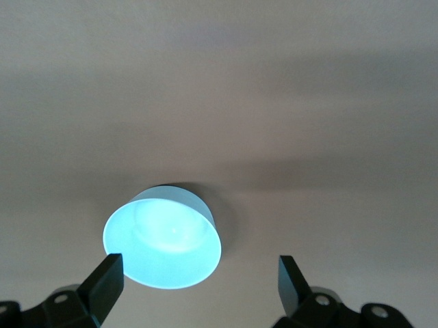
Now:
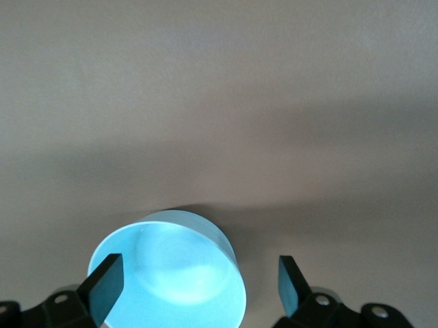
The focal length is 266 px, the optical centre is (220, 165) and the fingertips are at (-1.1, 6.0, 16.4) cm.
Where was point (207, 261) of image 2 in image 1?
[191, 223]
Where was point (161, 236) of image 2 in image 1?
[155, 205]
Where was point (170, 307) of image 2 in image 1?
[159, 254]
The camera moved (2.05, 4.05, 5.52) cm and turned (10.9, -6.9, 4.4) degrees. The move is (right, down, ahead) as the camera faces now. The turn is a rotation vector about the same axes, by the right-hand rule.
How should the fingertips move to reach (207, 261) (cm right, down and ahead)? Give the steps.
Match in image 1: (191, 223)
Lens distortion: small
Without the rotation = (191, 223) rotated by (-10.9, 6.9, -4.4) degrees = (229, 280)
Shift in x = 229 - 207 = 22 px
Pixels from centre = 229 - 220 = 9 px
Depth = (focal length * move right - pixels from centre * move ahead) / shift = (266 * 2.05 - 9 * 5.52) / 22 = (545.3 - 49.68) / 22 = 495.62 / 22 = 22.5 cm
Right of the camera = (x - centre x) * depth / focal length = (207 - 220) * 22.5 / 266 = -1.1 cm
Down from the camera = (y - centre y) * depth / focal length = (261 - 165) * 22.5 / 266 = 8.1 cm
Offset = (right, down, depth) - fingertips = (-1.1, 8.1, 22.5) - (-1.1, 6.0, 16.4) = (0.0, 2.1, 6.1) cm
Between the fingers? no
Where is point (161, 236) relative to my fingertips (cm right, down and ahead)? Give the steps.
Match in image 1: (155, 205)
Lens distortion: small
Without the rotation = (155, 205) rotated by (-10.9, 6.9, -4.4) degrees = (191, 261)
Shift in x = 191 - 161 = 30 px
Pixels from centre = 191 - 220 = -29 px
Depth = (focal length * move right - pixels from centre * move ahead) / shift = (266 * 2.05 - (-29) * 5.52) / 30 = (545.3 - (-160.08)) / 30 = 705.38 / 30 = 23.5 cm
Right of the camera = (x - centre x) * depth / focal length = (161 - 220) * 23.5 / 266 = -5.2 cm
Down from the camera = (y - centre y) * depth / focal length = (236 - 165) * 23.5 / 266 = 6.3 cm
Offset = (right, down, depth) - fingertips = (-5.2, 6.3, 23.5) - (-1.1, 6.0, 16.4) = (-4.1, 0.3, 7.1) cm
Between the fingers? no
